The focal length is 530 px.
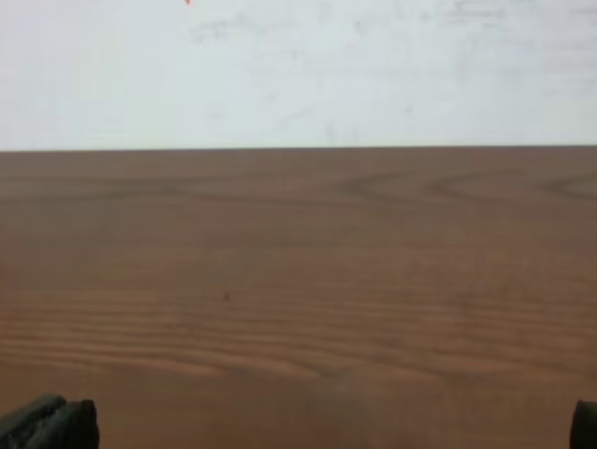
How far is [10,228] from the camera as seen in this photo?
51.3 cm

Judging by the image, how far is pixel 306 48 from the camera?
568 mm

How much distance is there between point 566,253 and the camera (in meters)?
0.41

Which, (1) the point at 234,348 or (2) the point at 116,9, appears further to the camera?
(2) the point at 116,9

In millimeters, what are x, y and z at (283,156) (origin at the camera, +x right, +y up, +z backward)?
(-16, 76, -607)

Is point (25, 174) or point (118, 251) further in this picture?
point (25, 174)

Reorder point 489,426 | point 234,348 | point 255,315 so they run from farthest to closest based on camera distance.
point 255,315, point 234,348, point 489,426

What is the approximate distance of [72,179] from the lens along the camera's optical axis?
23.38 inches

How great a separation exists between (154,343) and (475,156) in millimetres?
389

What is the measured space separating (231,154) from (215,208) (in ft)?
0.41

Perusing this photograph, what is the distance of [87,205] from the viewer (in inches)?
21.31

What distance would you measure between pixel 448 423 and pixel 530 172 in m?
0.33

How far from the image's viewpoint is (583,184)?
502mm

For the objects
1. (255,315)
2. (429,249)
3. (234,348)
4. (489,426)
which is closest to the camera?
(489,426)

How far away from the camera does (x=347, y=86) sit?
0.58 m

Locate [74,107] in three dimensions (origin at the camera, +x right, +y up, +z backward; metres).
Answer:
(-0.259, 0.135, -0.638)

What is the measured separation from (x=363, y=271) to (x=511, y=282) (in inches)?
4.33

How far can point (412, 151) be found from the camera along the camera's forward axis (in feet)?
1.95

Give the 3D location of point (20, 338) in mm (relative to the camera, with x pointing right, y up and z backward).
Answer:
(-190, -78, -375)

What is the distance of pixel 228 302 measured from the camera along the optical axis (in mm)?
391

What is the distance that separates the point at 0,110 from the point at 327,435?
575 millimetres

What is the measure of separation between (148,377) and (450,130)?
42.1 centimetres
